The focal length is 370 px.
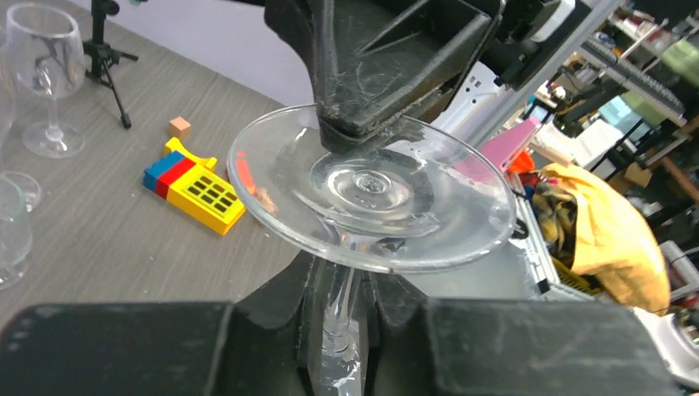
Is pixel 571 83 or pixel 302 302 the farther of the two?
pixel 571 83

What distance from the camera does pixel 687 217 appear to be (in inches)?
119.62

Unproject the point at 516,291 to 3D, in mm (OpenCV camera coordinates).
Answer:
(353, 198, 774)

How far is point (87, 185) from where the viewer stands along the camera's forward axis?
0.478m

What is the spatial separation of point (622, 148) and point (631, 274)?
3.176m

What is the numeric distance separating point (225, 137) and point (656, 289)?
1.302m

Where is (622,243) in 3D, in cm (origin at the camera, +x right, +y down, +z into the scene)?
(83.7, 14.0, 112.4)

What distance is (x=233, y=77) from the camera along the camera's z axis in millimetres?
793

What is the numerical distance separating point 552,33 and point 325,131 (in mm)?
463

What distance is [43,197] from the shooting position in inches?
17.44

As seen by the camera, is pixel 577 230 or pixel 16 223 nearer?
pixel 16 223

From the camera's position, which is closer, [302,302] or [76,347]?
[76,347]

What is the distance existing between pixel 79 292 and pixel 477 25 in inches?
18.33

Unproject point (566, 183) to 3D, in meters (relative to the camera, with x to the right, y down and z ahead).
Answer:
(0.772, -0.053, 1.307)

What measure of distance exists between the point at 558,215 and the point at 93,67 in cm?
132.0

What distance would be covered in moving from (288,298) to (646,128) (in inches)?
177.65

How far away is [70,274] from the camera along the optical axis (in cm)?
40.5

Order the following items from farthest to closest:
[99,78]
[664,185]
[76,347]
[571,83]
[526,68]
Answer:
[664,185] > [571,83] > [99,78] > [526,68] > [76,347]

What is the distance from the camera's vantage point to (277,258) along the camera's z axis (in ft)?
1.799

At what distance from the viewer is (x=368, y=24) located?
13.3 centimetres

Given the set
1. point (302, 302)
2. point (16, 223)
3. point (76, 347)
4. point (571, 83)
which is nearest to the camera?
point (76, 347)

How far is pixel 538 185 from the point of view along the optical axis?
128.2cm

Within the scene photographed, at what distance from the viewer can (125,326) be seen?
3.3cm
